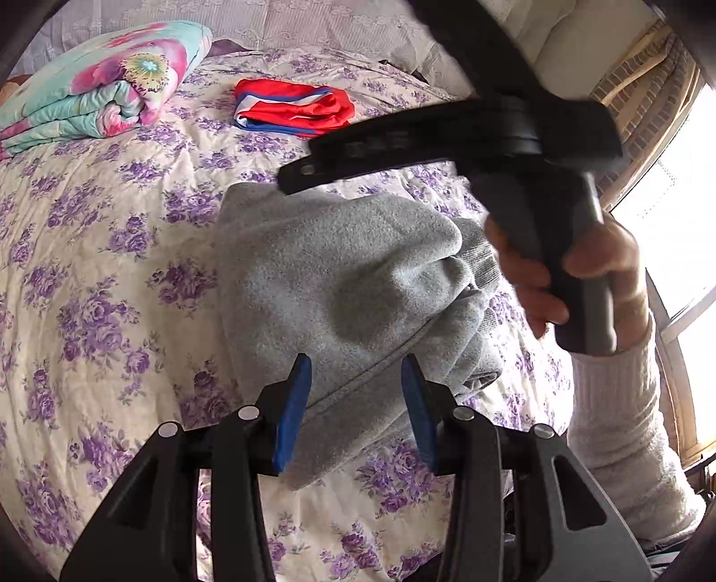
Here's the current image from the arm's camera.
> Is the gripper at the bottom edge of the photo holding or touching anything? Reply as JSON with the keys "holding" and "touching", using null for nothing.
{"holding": null, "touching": null}
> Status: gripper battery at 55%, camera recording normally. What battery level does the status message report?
The gripper battery is at 55%.
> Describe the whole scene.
A folded grey garment lies on a bed covered with a floral sheet, with a folded red, white and blue cloth and a colorful folded quilt farther back. A person's hand holds a black handheld device on the right, near a bright window. The open jaws of a gripper reach in from the bottom.
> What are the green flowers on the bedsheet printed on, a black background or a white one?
The flowers are purple, on an off-white background.
> Determine the distance from the grey pants at (x=349, y=278) to the spot at pixel (x=424, y=411). [centimetres]
12.2 cm
> Out of the spot at pixel (x=424, y=411) and the spot at pixel (x=357, y=341), which one is the farther away?
The spot at pixel (x=357, y=341)
> the depth at the grey pants at (x=349, y=278) in centimetres?
18.6 cm
